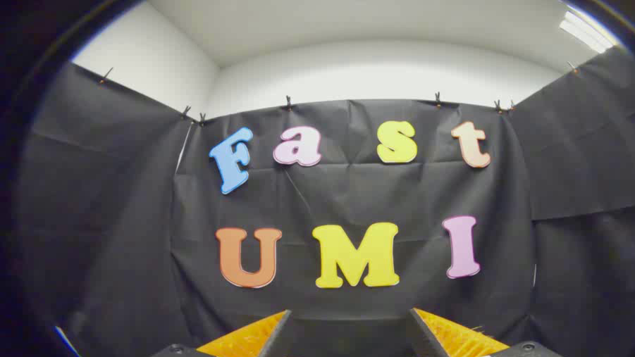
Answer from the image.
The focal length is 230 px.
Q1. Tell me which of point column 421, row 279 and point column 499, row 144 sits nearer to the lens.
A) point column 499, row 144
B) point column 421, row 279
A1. B

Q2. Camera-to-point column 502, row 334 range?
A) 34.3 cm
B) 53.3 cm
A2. B

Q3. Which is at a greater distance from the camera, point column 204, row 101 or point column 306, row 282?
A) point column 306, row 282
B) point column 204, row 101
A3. B

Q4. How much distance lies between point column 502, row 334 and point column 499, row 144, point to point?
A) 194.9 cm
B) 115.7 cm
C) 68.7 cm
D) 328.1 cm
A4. B

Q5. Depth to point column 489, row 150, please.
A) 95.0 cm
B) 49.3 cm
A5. A

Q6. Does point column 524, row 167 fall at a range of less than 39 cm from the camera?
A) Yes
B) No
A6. B

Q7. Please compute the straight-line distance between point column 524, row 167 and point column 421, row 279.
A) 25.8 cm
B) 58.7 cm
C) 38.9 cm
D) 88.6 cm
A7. D

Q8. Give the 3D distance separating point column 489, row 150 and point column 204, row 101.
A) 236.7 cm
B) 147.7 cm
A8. A

